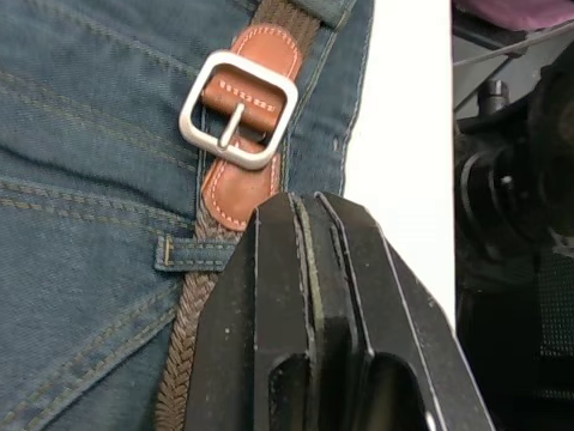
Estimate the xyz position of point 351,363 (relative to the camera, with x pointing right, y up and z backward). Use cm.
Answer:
(0.8, -1.9, -6.2)

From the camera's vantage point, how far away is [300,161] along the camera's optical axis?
0.642 feet

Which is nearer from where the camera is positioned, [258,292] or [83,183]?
[258,292]

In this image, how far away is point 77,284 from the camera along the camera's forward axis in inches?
5.66

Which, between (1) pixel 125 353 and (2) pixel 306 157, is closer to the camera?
(1) pixel 125 353

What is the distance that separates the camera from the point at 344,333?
0.206ft

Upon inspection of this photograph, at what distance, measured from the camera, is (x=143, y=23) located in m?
0.181

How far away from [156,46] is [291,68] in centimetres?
5.4

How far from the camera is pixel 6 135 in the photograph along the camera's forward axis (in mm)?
143

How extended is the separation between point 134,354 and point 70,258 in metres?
0.036

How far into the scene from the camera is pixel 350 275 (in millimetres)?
67

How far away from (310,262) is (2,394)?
10.8cm

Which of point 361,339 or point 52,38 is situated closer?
point 361,339

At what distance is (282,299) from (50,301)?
104 millimetres

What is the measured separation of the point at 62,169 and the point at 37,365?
5.9cm

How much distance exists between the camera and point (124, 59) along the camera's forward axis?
171 millimetres

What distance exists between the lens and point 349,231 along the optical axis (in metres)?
0.073

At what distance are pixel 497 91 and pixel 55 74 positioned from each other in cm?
58.7

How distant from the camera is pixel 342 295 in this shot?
0.065m

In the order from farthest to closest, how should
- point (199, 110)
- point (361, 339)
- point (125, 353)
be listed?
point (199, 110), point (125, 353), point (361, 339)

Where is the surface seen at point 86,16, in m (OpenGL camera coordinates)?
(-0.074, 0.074, -0.170)

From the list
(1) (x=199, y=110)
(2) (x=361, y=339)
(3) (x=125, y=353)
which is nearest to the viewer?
(2) (x=361, y=339)

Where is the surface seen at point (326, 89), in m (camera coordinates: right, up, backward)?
(0.018, 0.058, -0.216)
